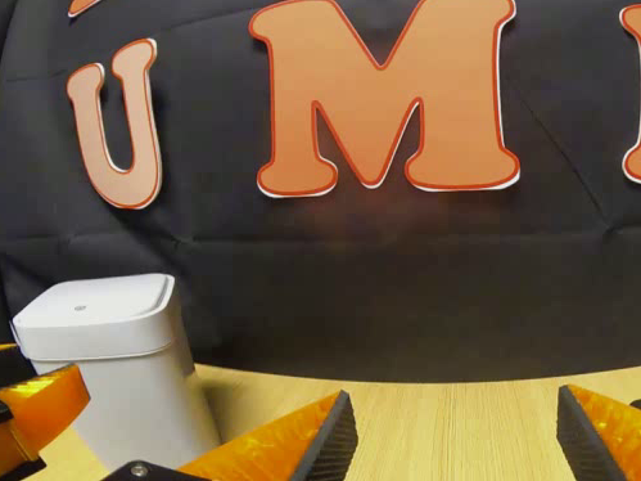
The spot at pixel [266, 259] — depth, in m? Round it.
0.61 meters.

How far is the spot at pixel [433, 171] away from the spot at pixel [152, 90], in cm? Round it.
46 centimeters.

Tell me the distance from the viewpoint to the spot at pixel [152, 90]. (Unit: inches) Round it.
23 inches.

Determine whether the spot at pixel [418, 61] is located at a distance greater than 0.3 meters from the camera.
Yes.

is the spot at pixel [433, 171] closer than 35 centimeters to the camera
No.

